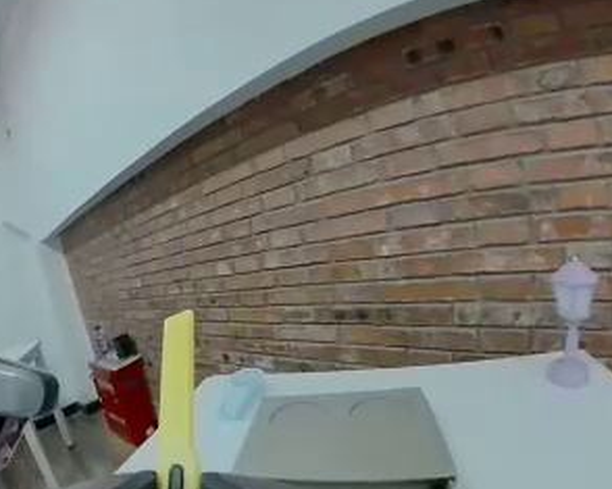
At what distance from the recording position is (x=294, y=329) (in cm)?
96.3

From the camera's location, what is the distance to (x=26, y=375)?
0.100 metres

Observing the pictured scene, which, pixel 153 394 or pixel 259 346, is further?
pixel 153 394

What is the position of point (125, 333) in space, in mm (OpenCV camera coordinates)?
(-947, 469, 1443)

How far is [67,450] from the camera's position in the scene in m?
1.235

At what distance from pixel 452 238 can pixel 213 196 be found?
0.706m

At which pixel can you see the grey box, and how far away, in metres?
[354,435], 0.337 metres

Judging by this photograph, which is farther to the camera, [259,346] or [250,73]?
[259,346]

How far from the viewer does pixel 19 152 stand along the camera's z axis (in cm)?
150.9

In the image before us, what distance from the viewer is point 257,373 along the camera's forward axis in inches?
22.14

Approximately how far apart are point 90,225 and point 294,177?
1269 millimetres

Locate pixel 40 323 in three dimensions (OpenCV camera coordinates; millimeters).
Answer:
(-1724, 476, 1527)

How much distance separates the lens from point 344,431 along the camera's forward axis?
34.8 centimetres

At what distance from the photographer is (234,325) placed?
3.539 feet

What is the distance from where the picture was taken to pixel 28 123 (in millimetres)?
1385

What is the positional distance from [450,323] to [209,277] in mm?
776

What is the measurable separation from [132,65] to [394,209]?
3.039 feet

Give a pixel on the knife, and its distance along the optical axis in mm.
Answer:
(175,398), 101 mm

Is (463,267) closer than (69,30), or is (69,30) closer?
(463,267)
